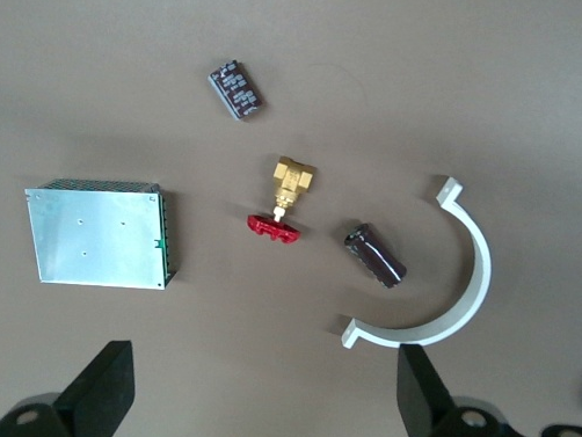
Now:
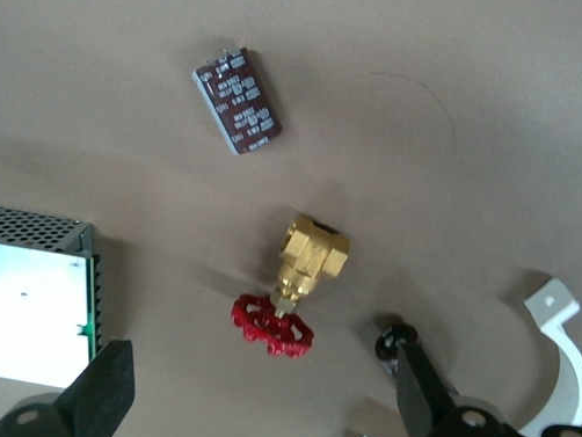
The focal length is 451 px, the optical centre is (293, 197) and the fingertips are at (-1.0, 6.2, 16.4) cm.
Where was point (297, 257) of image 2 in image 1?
[282, 179]
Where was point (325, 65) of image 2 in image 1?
[283, 64]
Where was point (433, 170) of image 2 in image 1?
[358, 120]
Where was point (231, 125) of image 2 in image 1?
[232, 101]
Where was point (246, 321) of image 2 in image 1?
[255, 223]
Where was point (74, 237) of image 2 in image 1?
[148, 187]
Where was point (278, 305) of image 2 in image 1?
[275, 213]
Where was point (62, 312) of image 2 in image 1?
[145, 232]
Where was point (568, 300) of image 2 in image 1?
[454, 185]
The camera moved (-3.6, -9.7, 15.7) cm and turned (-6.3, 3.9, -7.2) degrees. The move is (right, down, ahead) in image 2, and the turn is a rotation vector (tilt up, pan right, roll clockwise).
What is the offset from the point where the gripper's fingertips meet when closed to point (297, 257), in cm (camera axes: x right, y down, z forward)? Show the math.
Match in image 1: (282, 179)
Lens distortion: small
Corrected for the turn = (282, 179) rotated by (6.3, -3.9, 7.2) degrees = (256, 126)
Shift in y = 126 - 257 = -131 px
Pixels from centre = 126 - 197 = -71 px
Depth = (focal length * move down - pixels from centre * move ahead) / shift = (451 * (-9.7) - (-71) * 15.7) / (-131) = (-4374.7 - (-1114.7)) / (-131) = -3260 / (-131) = 24.9 cm
Right of the camera = (x - centre x) * depth / focal length = (297 - 293) * 24.9 / 451 = 0.2 cm
Down from the camera = (y - centre y) * depth / focal length = (257 - 197) * 24.9 / 451 = 3.3 cm
From the fingertips = (right, down, depth) - fingertips = (0.2, 3.3, 24.9) - (-1.0, 6.2, 16.4) = (1.2, -2.9, 8.5) cm
Between the fingers? no
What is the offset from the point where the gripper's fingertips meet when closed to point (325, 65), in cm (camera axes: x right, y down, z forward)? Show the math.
Match in image 1: (283, 64)
Lens distortion: small
Corrected for the turn = (283, 64) rotated by (6.3, -3.9, 7.2) degrees = (272, 6)
Shift in y = 6 - 65 = -59 px
Pixels from centre = 6 - 197 = -191 px
Depth = (focal length * move down - pixels from centre * move ahead) / shift = (451 * (-9.7) - (-191) * 15.7) / (-59) = (-4374.7 - (-2998.7)) / (-59) = -1376 / (-59) = 23.3 cm
Right of the camera = (x - centre x) * depth / focal length = (325 - 293) * 23.3 / 451 = 1.7 cm
Down from the camera = (y - centre y) * depth / focal length = (65 - 197) * 23.3 / 451 = -6.8 cm
From the fingertips = (right, down, depth) - fingertips = (1.7, -6.8, 23.3) - (-1.0, 6.2, 16.4) = (2.7, -13.0, 6.9) cm
Between the fingers? no
